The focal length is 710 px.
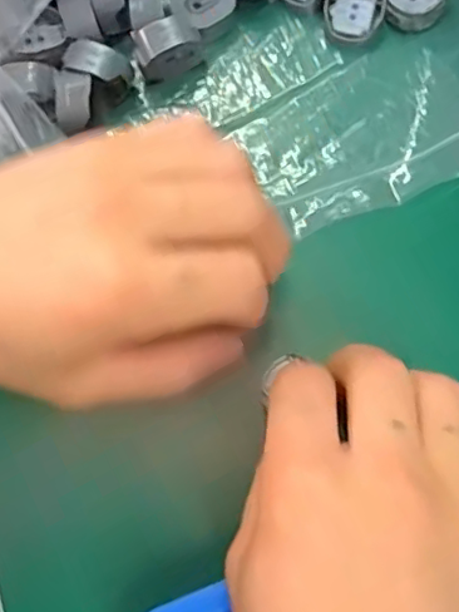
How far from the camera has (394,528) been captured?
183mm

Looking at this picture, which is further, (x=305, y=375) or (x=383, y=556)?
(x=305, y=375)

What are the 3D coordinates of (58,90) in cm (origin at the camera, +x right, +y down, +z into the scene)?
(-6.9, -8.7, 28.2)

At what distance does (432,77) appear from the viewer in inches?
11.57

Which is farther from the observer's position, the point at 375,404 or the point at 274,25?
the point at 274,25

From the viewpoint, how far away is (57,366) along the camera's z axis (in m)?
0.21

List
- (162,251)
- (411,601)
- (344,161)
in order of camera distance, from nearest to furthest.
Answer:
1. (411,601)
2. (162,251)
3. (344,161)

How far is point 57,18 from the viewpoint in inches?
11.35

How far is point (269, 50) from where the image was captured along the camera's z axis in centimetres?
30.2

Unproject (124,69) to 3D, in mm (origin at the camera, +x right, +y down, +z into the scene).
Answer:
(-43, -97, 286)

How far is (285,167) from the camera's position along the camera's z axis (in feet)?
0.95

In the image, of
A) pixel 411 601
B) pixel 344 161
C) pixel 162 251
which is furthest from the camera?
pixel 344 161

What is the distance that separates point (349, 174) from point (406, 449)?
132 millimetres

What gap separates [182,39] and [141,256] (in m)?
0.12

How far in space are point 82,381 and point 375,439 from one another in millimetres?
90

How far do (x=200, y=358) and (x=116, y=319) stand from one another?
1.75 inches

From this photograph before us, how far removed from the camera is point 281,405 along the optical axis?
0.21 m

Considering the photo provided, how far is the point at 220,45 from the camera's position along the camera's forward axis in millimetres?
304

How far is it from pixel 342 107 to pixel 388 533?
0.18 m

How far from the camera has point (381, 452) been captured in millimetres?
197

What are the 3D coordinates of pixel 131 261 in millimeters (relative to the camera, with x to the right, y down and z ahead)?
(-28, -13, 200)

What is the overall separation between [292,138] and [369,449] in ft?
0.47

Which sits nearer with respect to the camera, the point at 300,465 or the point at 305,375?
the point at 300,465
